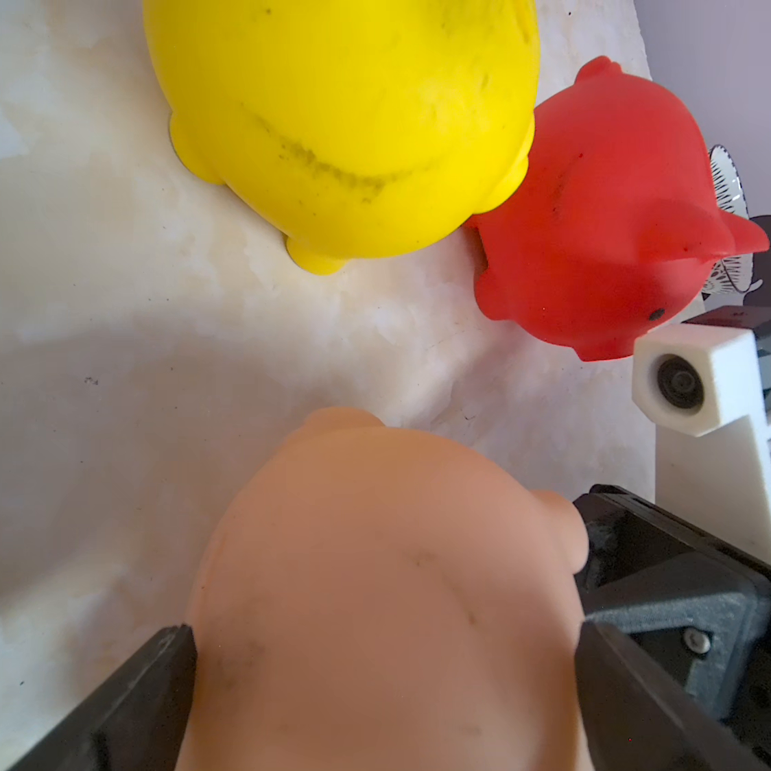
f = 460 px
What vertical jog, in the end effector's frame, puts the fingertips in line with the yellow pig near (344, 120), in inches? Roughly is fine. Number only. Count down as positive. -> -4
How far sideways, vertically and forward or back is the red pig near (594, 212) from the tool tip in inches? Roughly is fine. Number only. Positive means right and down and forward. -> 3, -3, 5
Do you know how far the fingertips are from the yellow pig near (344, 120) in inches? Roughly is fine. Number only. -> 4
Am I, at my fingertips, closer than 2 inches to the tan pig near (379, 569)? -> Yes
